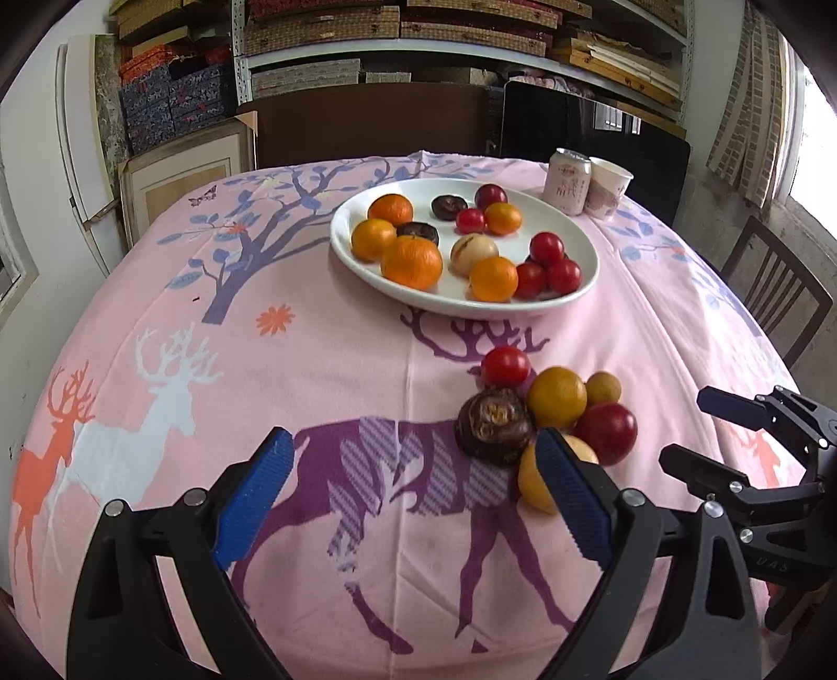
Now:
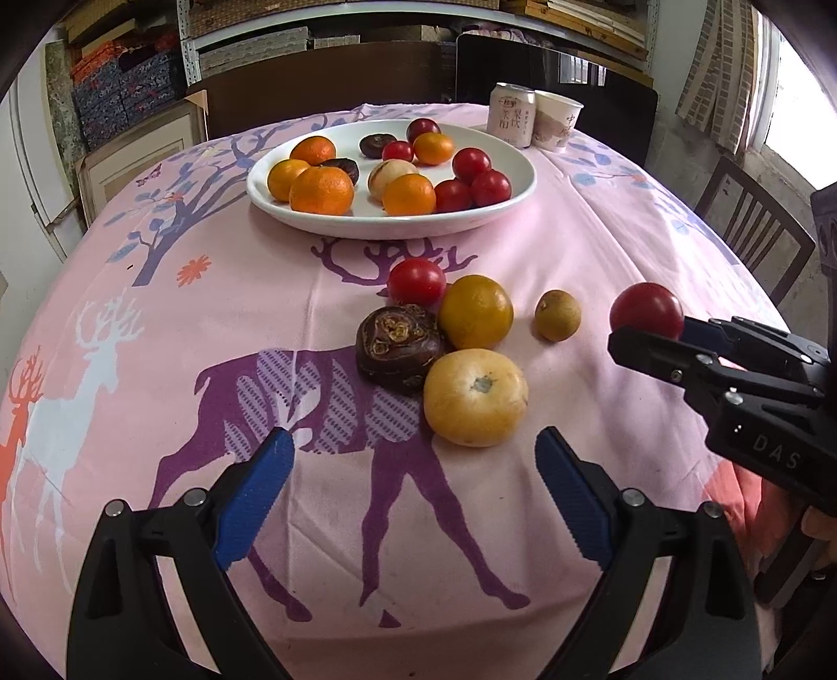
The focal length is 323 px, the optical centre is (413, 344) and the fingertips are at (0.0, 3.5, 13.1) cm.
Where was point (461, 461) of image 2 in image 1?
[540, 521]
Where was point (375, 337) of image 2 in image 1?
[481, 420]
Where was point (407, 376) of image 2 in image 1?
[505, 453]
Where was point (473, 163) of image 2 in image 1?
[550, 249]
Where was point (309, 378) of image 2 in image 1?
[412, 448]
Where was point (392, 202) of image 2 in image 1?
[479, 283]
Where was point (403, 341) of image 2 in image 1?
[504, 425]
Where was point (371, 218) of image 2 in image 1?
[465, 302]
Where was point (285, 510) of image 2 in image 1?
[394, 562]
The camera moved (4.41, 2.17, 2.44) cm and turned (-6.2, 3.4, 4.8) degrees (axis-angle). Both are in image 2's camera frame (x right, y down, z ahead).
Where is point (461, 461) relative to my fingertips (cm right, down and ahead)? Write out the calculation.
Match in image 1: (540, 521)
Lens distortion: too large to triangulate
Depth by eye ≈ 13.0 cm
Right of the camera ≈ 2.0 cm
Down from the camera ≈ 5.0 cm
From the fingertips = (right, down, depth) - fingertips = (2.0, 5.0, 13.0) - (0.0, 3.5, 13.1) = (2.0, 1.5, -0.1) cm
If I closed now, would that point be between the fingertips? maybe
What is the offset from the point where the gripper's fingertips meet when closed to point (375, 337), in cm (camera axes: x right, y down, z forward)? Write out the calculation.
Match in image 1: (481, 420)
Lens distortion: small
With the camera's turn undone = (481, 420) rotated by (6.2, -3.4, -4.8) degrees = (465, 378)
Shift in x = 465 - 375 = 90 px
Pixels from centre = 465 - 413 = 52 px
Depth = (focal length · move right - pixels from centre · move ahead) / shift = (323 · 4.41 - 52 · 2.44) / 90 = (1424.43 - 126.88) / 90 = 1297.55 / 90 = 14.4 cm
Right of the camera = (x - centre x) · depth / focal length = (375 - 413) · 14.4 / 323 = -1.7 cm
Down from the camera = (y - centre y) · depth / focal length = (337 - 344) · 14.4 / 323 = -0.3 cm
From the fingertips = (right, down, depth) - fingertips = (-1.7, -0.3, 14.4) - (0.0, 3.5, 13.1) = (-1.7, -3.8, 1.3) cm
If I closed now, would that point be between the fingertips? no
